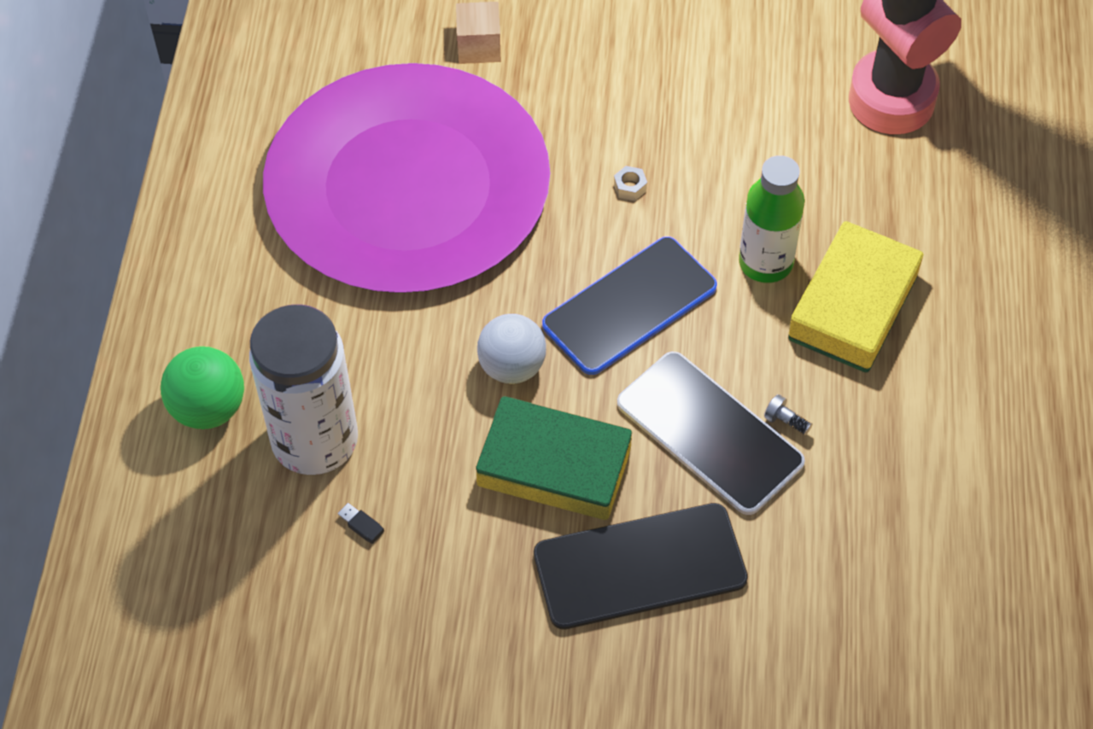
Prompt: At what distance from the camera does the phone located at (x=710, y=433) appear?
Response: 153 centimetres

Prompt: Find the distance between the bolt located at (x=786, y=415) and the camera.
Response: 153 centimetres

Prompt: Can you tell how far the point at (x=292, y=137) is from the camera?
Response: 168 centimetres

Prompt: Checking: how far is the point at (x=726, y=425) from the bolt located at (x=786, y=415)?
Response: 5 centimetres

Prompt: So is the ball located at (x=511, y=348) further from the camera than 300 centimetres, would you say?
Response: no

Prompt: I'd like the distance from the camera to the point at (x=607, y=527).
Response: 149 centimetres

